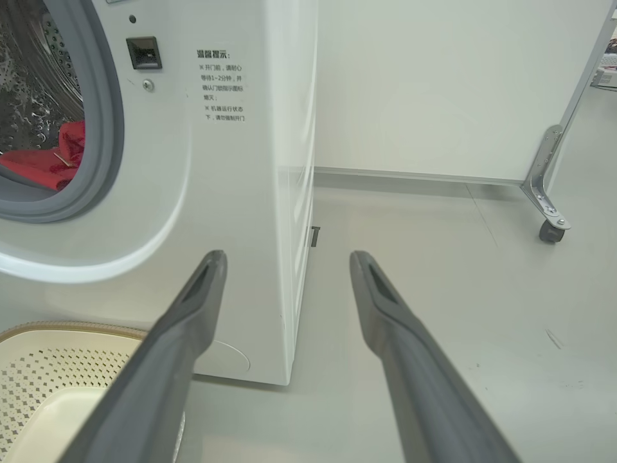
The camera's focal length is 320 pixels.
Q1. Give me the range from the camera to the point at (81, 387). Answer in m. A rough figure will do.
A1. I'd estimate 0.42 meters.

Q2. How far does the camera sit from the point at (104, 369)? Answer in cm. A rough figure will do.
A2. Looks like 41 centimeters.

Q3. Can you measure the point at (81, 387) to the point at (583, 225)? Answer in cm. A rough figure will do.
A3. My estimate is 108 centimeters.

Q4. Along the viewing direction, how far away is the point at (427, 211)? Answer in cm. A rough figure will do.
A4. That's 83 centimeters.

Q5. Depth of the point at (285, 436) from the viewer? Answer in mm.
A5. Looks like 409 millimeters.

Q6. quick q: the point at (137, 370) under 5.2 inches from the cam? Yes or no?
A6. yes

